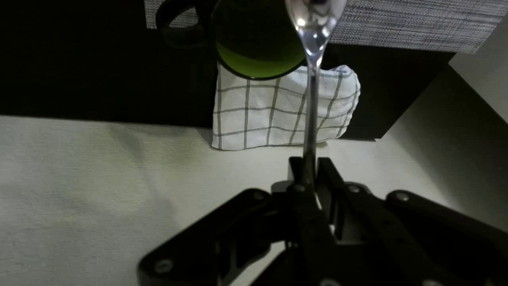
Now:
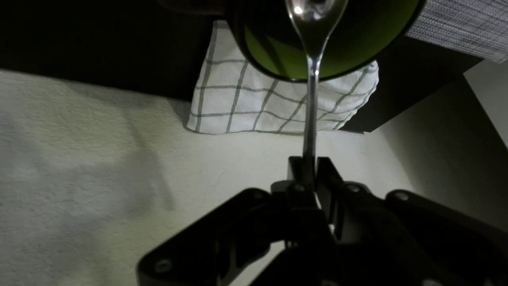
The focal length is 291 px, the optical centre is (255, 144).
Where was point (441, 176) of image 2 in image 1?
[468, 173]
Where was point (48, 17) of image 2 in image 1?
[111, 77]
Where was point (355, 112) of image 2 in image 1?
[350, 116]
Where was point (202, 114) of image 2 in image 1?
[222, 134]
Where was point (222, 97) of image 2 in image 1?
[235, 118]
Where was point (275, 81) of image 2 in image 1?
[274, 98]
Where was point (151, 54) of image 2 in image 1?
[178, 93]
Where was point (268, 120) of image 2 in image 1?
[278, 134]
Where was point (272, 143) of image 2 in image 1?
[286, 154]
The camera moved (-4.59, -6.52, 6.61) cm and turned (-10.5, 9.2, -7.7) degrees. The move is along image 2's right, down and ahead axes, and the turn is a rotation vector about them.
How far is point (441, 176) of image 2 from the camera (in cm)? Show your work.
In image 1: (468, 173)
Lens distortion: small
With the camera's turn undone = (468, 173) rotated by (10.5, -9.2, 7.7) degrees = (400, 142)
Shift in x = 400 - 441 = -41 px
Pixels from centre = 400 - 255 = 145 px
Depth = (focal length * move right - pixels from centre * move ahead) / shift = (291 * (-4.59) - 145 * 6.61) / (-41) = (-1335.69 - 958.45) / (-41) = -2294.14 / (-41) = 56.0 cm
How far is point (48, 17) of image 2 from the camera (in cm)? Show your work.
In image 1: (111, 77)
Lens distortion: small
With the camera's turn undone = (111, 77) rotated by (10.5, -9.2, 7.7) degrees = (50, -19)
Shift in y = -19 - 17 = -36 px
Pixels from centre = -19 - 144 = -163 px
Depth = (focal length * move down - pixels from centre * move ahead) / shift = (291 * (-6.52) - (-163) * 6.61) / (-36) = (-1897.32 - (-1077.43)) / (-36) = -819.89 / (-36) = 22.8 cm
